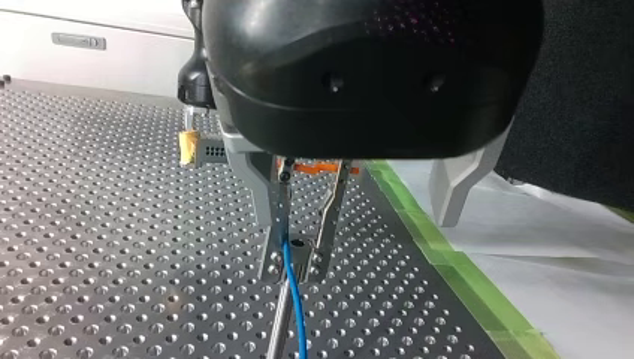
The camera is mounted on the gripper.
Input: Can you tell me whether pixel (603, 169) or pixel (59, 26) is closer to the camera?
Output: Pixel (603, 169)
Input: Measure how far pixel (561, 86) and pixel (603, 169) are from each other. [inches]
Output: 6.0 inches
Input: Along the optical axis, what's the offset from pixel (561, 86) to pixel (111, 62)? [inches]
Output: 14.4 inches
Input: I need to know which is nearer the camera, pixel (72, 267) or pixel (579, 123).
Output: Pixel (72, 267)
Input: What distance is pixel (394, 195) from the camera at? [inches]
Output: 23.2 inches
